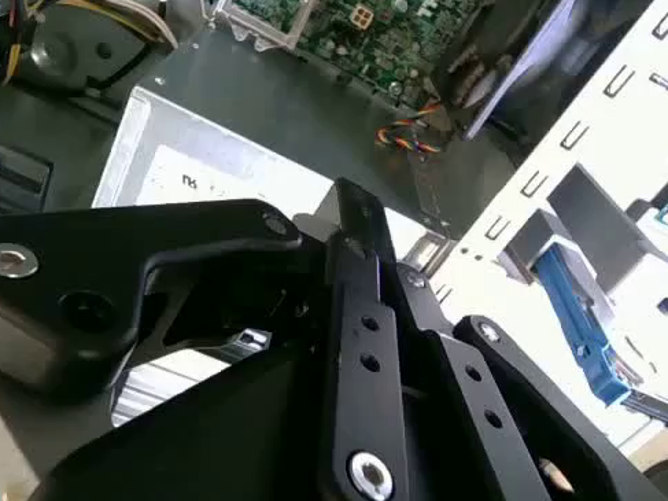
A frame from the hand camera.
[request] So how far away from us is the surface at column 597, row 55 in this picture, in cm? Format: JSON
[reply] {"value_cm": 18.3}
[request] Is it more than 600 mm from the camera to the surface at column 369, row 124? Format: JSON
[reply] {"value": false}
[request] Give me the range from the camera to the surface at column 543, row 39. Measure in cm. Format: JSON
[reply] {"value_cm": 18.6}
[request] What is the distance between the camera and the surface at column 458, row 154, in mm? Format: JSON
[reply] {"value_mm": 273}
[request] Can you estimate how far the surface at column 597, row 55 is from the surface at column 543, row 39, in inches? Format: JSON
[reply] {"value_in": 0.7}
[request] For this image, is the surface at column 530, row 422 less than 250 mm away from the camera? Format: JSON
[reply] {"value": true}
